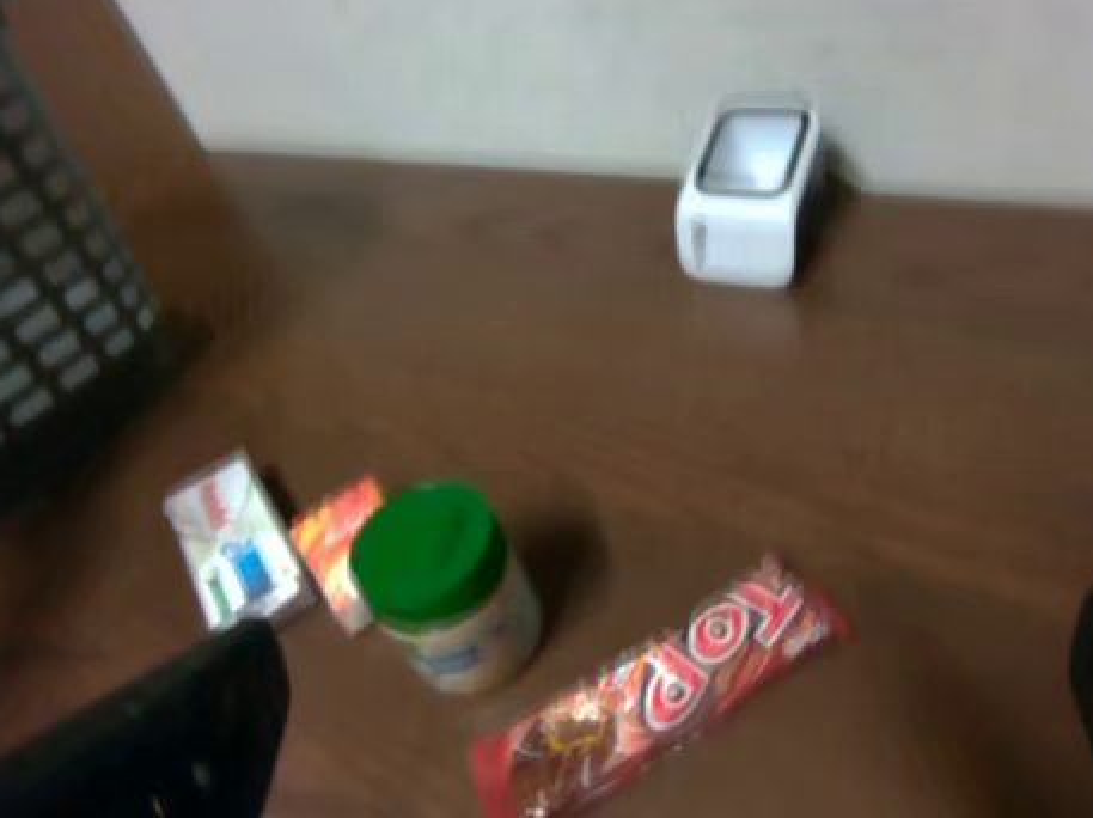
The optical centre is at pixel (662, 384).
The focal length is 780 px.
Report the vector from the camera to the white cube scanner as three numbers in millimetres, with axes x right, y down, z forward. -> (60, -132, 517)
